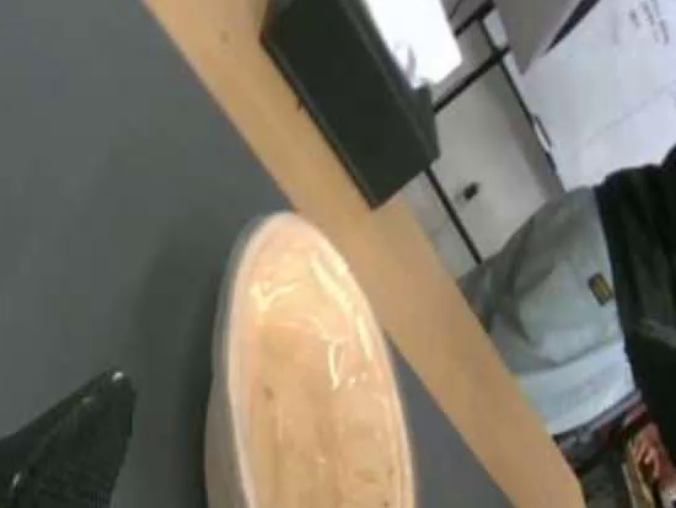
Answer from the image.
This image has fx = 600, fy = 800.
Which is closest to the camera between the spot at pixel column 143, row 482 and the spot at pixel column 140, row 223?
the spot at pixel column 143, row 482
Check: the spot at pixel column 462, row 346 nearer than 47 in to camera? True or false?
true
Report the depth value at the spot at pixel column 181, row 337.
about 14.2 in
